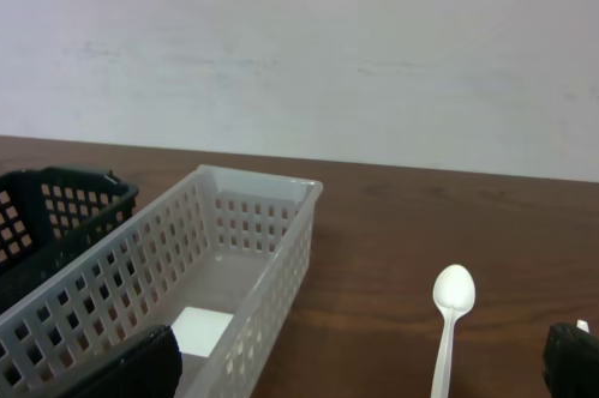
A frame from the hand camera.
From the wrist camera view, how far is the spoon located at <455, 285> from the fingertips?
29.0 cm

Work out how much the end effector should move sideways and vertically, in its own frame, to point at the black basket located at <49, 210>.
left 28.6 cm, then down 7.5 cm

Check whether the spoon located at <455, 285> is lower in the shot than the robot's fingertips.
no

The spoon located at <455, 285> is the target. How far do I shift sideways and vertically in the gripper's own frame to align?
right 9.4 cm, then down 14.2 cm

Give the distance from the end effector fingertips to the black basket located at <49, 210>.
39.0 cm

